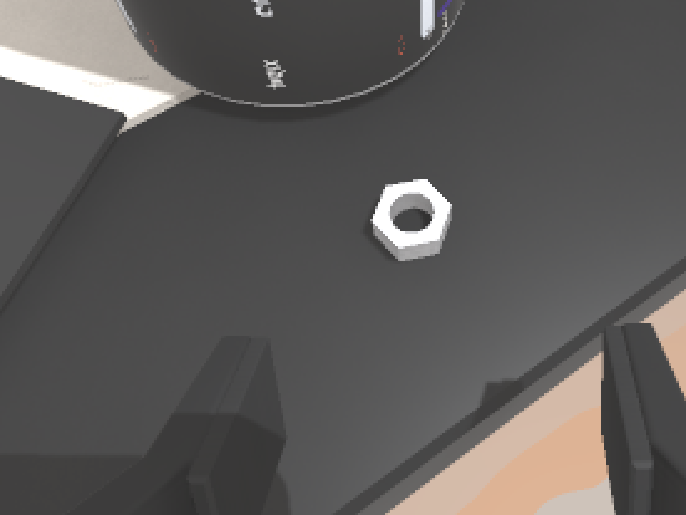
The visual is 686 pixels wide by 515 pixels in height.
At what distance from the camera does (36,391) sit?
0.15 metres

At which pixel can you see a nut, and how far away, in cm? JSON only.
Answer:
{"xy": [403, 202], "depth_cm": 15.1}

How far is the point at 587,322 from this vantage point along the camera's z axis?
0.14 m

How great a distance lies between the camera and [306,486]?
13.7 cm

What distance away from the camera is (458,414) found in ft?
0.45

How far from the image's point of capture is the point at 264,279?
0.15m

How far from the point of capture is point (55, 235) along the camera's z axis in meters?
0.16

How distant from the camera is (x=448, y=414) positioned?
13.8cm
